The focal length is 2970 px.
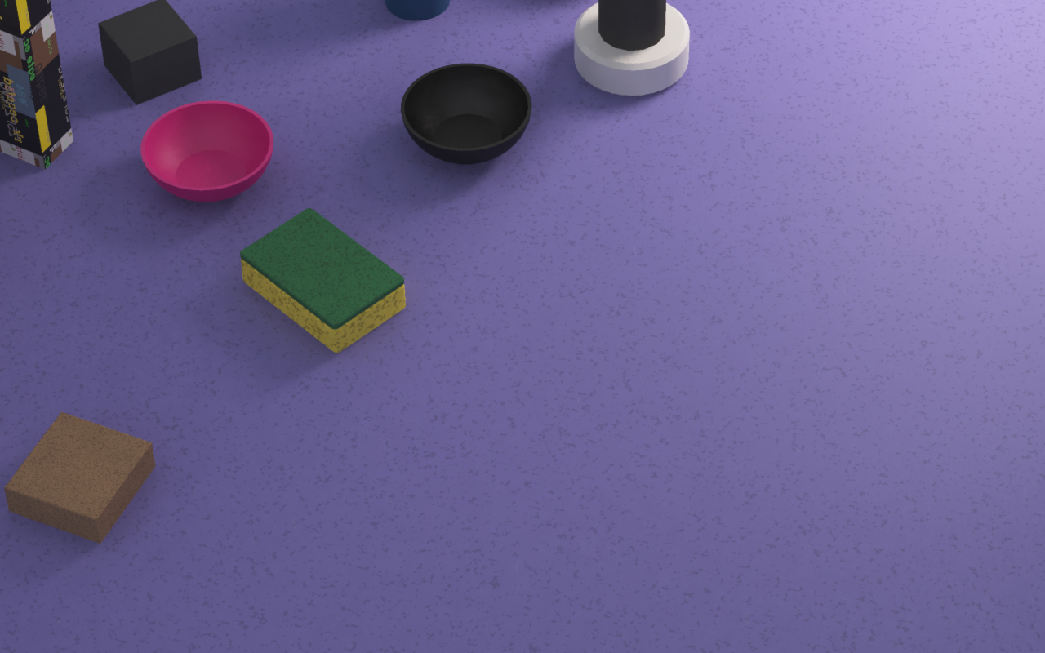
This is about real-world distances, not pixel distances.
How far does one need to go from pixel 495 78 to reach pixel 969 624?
63.3 cm

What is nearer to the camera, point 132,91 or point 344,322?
point 344,322

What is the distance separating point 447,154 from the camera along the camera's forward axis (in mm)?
2343

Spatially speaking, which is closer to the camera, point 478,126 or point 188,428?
point 188,428

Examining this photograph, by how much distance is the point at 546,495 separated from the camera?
7.007ft

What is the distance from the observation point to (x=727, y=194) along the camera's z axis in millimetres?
2351

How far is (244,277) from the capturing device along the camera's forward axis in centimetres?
228.3

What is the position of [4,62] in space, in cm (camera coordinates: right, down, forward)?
(-40.3, -20.5, 231.4)

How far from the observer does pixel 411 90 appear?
238.9cm

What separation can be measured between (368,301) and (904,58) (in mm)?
531

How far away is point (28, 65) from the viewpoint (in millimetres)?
2303

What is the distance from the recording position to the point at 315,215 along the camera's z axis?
2294mm

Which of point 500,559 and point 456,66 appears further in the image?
point 456,66

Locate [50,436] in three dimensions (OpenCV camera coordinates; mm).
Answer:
(-340, 79, 2145)

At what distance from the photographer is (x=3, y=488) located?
2.146 meters

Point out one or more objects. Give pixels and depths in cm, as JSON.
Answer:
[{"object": "bowl", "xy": [466, 112], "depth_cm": 241.5}]

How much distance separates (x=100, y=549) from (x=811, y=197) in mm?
635

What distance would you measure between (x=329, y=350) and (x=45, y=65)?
330 mm
